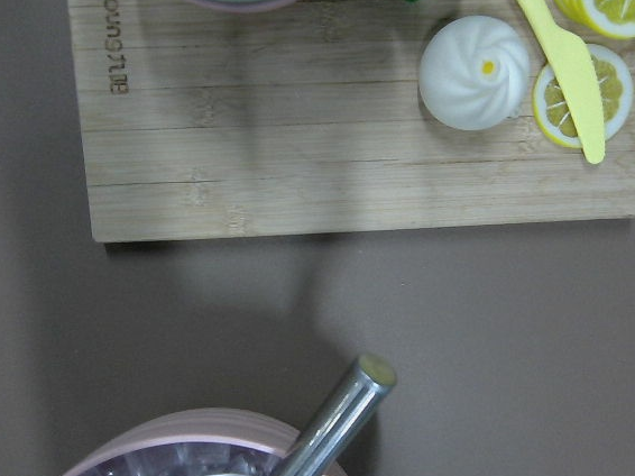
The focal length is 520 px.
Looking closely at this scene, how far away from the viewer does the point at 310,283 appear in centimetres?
32.1

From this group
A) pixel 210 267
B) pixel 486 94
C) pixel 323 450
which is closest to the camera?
pixel 323 450

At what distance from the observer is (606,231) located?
31.8cm

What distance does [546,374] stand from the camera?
33.2cm

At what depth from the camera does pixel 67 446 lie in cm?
33.3

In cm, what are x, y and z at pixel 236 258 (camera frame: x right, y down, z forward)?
(-5.0, 1.3, 31.8)

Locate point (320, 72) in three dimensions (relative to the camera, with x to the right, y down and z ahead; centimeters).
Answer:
(0.2, -9.3, 29.1)

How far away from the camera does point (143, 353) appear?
0.326 metres

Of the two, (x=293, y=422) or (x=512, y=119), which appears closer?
(x=512, y=119)

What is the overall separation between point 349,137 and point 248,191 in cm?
6.5

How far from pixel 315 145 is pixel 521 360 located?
190 millimetres

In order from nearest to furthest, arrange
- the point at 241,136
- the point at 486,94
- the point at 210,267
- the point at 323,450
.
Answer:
1. the point at 323,450
2. the point at 486,94
3. the point at 241,136
4. the point at 210,267

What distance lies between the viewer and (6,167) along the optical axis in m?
0.307

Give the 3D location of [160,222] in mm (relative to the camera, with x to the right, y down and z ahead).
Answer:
(-90, -9, 301)

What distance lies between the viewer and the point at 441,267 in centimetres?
32.0

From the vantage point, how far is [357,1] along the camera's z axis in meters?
0.286

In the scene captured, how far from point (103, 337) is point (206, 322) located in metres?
0.064

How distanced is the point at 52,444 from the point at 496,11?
1.230 ft

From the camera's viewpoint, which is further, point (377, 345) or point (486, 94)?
point (377, 345)

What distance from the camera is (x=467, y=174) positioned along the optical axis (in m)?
0.300

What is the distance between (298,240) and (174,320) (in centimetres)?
9.2

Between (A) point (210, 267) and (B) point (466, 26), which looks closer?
(B) point (466, 26)

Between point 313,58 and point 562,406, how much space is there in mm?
270
